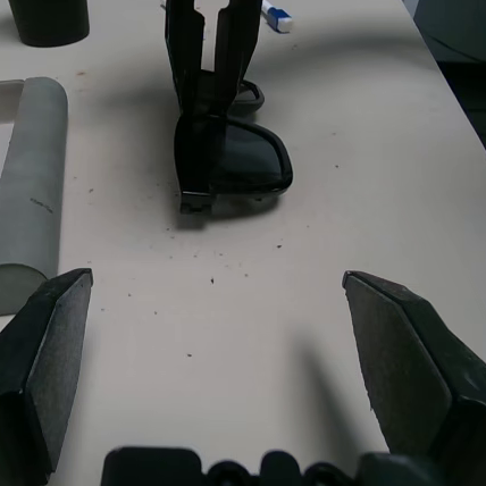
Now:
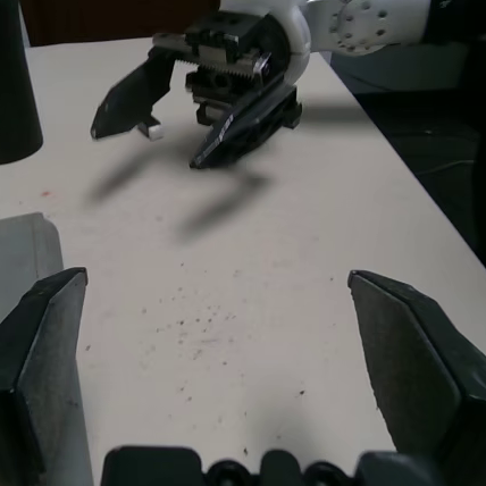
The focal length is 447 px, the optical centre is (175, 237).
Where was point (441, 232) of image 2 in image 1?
[468, 143]
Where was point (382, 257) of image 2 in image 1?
[398, 157]
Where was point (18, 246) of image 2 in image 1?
[43, 98]
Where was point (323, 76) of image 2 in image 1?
[387, 1]
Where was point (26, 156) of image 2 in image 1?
[72, 42]
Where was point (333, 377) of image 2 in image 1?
[317, 243]
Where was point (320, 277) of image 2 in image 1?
[330, 166]
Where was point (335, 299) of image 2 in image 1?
[339, 184]
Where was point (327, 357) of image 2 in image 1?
[317, 227]
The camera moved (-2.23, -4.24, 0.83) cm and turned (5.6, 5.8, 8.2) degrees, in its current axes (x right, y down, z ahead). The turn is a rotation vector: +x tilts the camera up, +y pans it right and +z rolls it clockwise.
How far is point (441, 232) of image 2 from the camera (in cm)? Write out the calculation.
In image 1: (468, 143)
Lens distortion: small
Without the rotation = (468, 143) rotated by (-5.6, -5.8, -8.2) degrees = (391, 157)
Disparity in y = 157 - 232 = -75 px
Pixels from centre = 157 - 237 = -80 px
Depth = (focal length · move down - pixels from centre · move ahead) / disparity = (447 · (-4.24) - (-80) · 0.83) / (-75) = (-1895.28 - (-66.4)) / (-75) = -1828.88 / (-75) = 24.4 cm
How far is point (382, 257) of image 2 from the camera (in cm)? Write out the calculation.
In image 1: (398, 157)
Lens distortion: small
Without the rotation = (398, 157) rotated by (-5.6, -5.8, -8.2) degrees = (332, 178)
Disparity in y = 178 - 257 = -79 px
Pixels from centre = 178 - 237 = -59 px
Depth = (focal length · move down - pixels from centre · move ahead) / disparity = (447 · (-4.24) - (-59) · 0.83) / (-79) = (-1895.28 - (-48.97)) / (-79) = -1846.31 / (-79) = 23.4 cm
